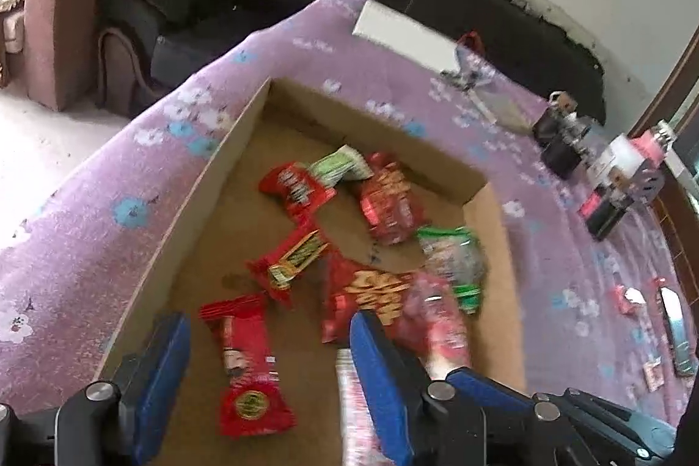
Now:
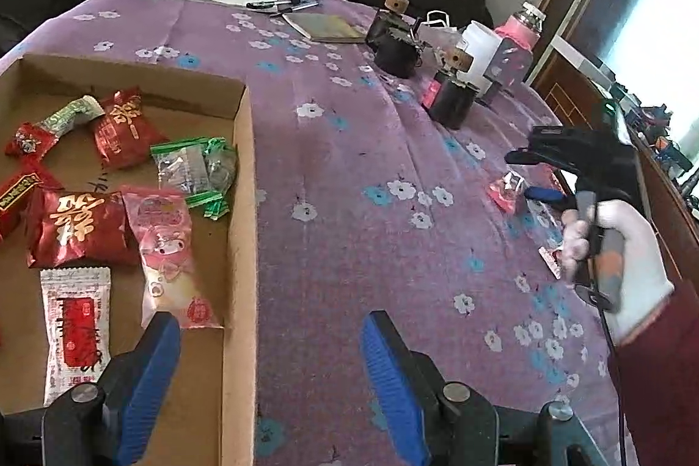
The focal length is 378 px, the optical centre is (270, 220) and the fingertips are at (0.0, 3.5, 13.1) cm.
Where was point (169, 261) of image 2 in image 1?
[460, 355]
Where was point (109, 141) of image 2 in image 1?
[383, 212]
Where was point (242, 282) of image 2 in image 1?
[504, 379]
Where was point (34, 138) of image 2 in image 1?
[304, 186]
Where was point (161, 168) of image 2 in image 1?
[429, 253]
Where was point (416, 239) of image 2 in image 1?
[580, 345]
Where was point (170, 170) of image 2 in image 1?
[440, 257]
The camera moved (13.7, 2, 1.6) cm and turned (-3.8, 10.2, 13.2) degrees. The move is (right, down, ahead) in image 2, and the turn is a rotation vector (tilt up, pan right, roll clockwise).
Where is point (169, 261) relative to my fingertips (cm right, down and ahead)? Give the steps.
Same point in image 1: (460, 355)
Lens distortion: too large to triangulate
Estimated depth ≈ 19.0 cm
Right of the camera = (x - centre x) × depth / focal length = (169 - 270) × 19.0 / 378 = -5.1 cm
Down from the camera = (y - centre y) × depth / focal length = (261 - 220) × 19.0 / 378 = 2.1 cm
Offset = (right, down, depth) - fingertips = (-5.1, 2.1, 19.0) - (0.0, 3.5, 13.1) = (-5.1, -1.4, 5.9) cm
Between the fingers? no
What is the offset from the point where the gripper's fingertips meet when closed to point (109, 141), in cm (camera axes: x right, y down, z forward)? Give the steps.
Same point in image 1: (383, 212)
Lens distortion: too large to triangulate
Estimated depth ≈ 24.0 cm
Right of the camera ≈ -11.1 cm
Down from the camera ≈ -5.4 cm
Offset = (right, down, depth) - fingertips = (-11.1, -5.4, 24.0) - (0.0, 3.5, 13.1) = (-11.1, -8.9, 10.9) cm
Between the fingers? no
